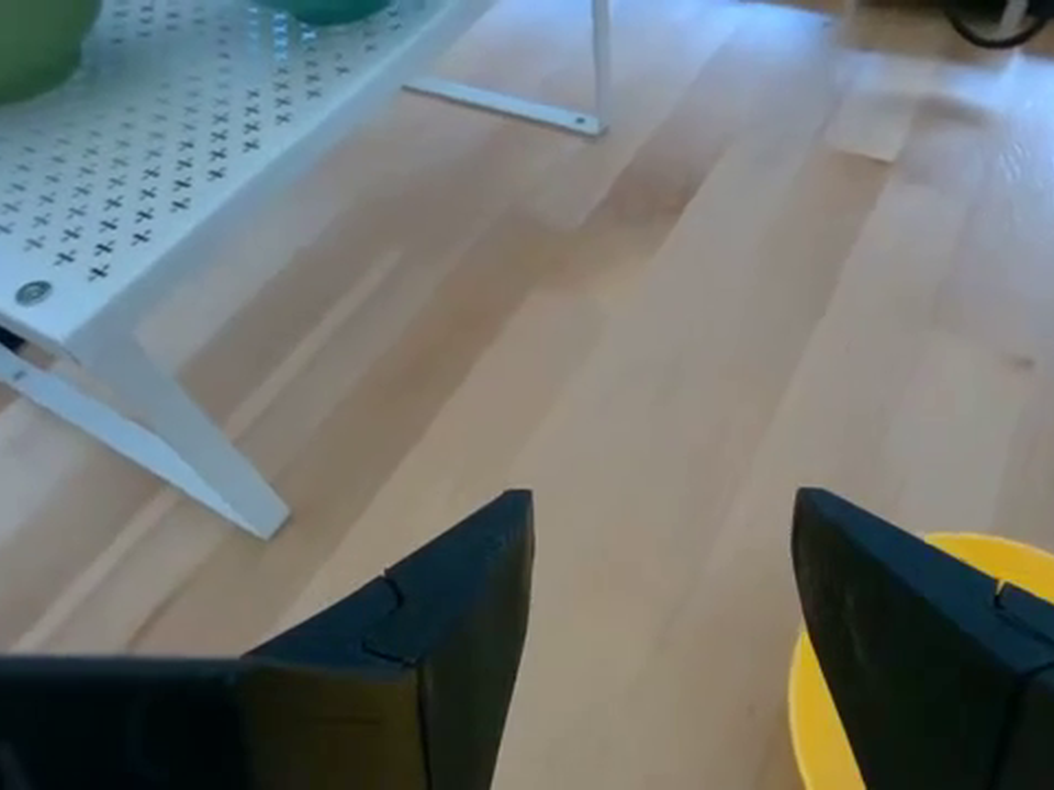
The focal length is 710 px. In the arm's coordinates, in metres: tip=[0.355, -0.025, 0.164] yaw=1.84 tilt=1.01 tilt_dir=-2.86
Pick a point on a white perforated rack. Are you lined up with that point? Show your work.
White perforated rack: at (53, 198)
Going straight down, the gripper lands at: (624, 759)
Offset right in the image ≈ -0.180 m
Offset up in the image ≈ 0.140 m
Image right, in the arm's axes = (cos(yaw), sin(yaw)) = (cos(1.84), sin(1.84)) = (-0.266, 0.964)
Image up, in the arm's axes = (-sin(yaw), cos(yaw)) = (-0.964, -0.266)
Move = offset right · image right + offset up · image up = -0.180 · (-0.266, 0.964) + 0.140 · (-0.964, -0.266) = (-0.087, -0.211) m
Goal = tip + move = (0.355, -0.025) + (-0.087, -0.211) = (0.268, -0.236) m
Length of the move = √((-0.087)² + (-0.211)²) = 0.228 m
Lined up (within 0.02 m)? 0.228 ≥ 0.02, so no
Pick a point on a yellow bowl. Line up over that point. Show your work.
Yellow bowl: at (1004, 558)
Going straight down, the gripper lands at: (624, 759)
Offset right in the image ≈ 0.124 m
Offset up in the image ≈ 0.048 m
Image right, in the arm's axes = (cos(yaw), sin(yaw)) = (cos(1.84), sin(1.84)) = (-0.266, 0.964)
Image up, in the arm's axes = (-sin(yaw), cos(yaw)) = (-0.964, -0.266)
Move = offset right · image right + offset up · image up = 0.124 · (-0.266, 0.964) + 0.048 · (-0.964, -0.266) = (-0.079, 0.107) m
Goal = tip + move = (0.355, -0.025) + (-0.079, 0.107) = (0.276, 0.082) m
Length of the move = √((-0.079)² + 0.107²) = 0.133 m
Lined up before the move (within 0.02 m)? 0.133 ≥ 0.02, so no
